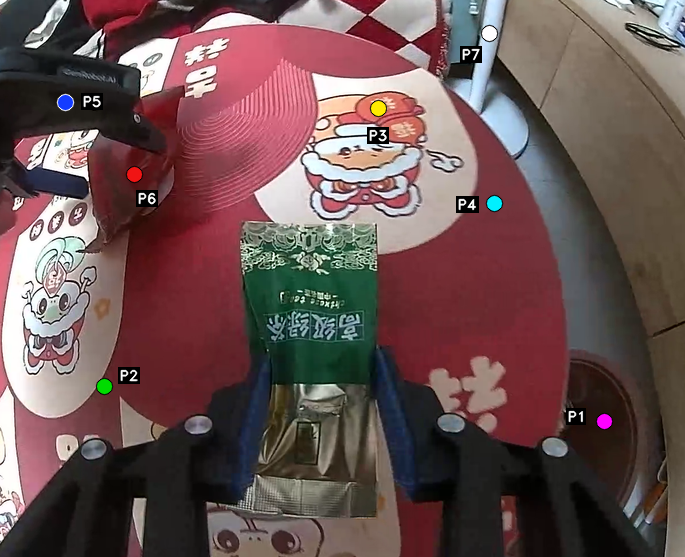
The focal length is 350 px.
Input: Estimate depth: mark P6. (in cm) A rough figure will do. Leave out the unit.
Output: 18
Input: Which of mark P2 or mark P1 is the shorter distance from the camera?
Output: mark P2
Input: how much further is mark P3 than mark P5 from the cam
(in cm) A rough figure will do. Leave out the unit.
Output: 12
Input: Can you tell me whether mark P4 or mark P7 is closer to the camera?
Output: mark P4
